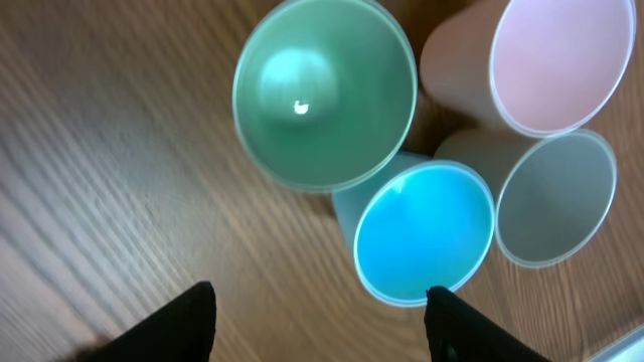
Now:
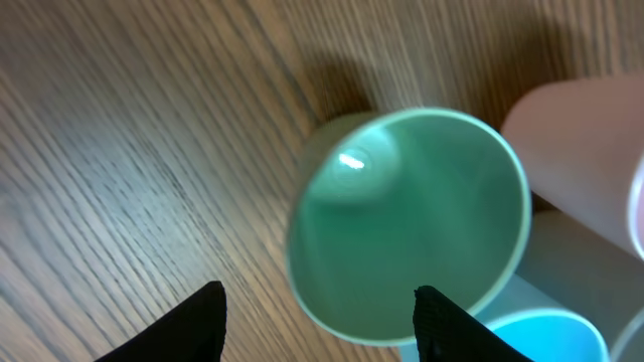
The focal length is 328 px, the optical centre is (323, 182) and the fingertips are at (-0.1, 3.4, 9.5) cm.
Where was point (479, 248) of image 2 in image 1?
[381, 124]
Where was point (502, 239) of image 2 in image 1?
[399, 116]
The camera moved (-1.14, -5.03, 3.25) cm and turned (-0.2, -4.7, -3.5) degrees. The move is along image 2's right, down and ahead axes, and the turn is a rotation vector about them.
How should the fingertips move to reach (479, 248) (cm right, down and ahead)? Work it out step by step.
In image 1: (381, 124)
Lens distortion: small
With the camera's turn undone = (381, 124) rotated by (0.2, 4.7, 3.5) degrees = (413, 126)
Disparity in y = 126 - 248 = -122 px
Pixels from centre = 126 - 182 = -56 px
Depth = (focal length * move down - pixels from centre * move ahead) / disparity = (328 * (-5.03) - (-56) * 3.25) / (-122) = (-1649.84 - (-182)) / (-122) = -1467.84 / (-122) = 12.0 cm
Right of the camera = (x - centre x) * depth / focal length = (479 - 323) * 12.0 / 328 = 5.7 cm
Down from the camera = (y - centre y) * depth / focal length = (248 - 182) * 12.0 / 328 = 2.4 cm
Offset = (right, down, depth) - fingertips = (5.7, 2.4, 12.0) - (-0.1, 3.4, 9.5) = (5.8, -1.0, 2.5) cm
Would the fingertips close on that exact spot? no
